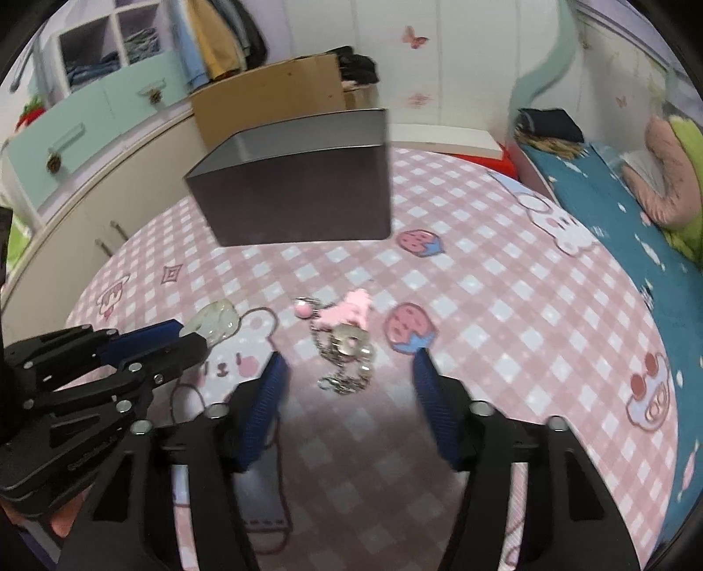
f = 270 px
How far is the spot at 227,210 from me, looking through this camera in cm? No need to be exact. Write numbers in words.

eighteen centimetres

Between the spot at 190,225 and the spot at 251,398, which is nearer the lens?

the spot at 251,398

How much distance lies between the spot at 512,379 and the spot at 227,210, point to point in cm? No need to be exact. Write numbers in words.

twenty-one centimetres

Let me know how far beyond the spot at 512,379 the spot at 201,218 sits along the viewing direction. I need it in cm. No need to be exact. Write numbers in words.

fourteen centimetres

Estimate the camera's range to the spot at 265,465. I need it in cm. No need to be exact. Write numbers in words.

ten centimetres

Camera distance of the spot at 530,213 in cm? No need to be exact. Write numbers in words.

eighteen centimetres

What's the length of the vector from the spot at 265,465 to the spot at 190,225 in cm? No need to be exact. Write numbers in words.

twenty-four centimetres

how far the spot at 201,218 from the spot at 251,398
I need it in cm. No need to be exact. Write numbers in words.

twenty-three centimetres

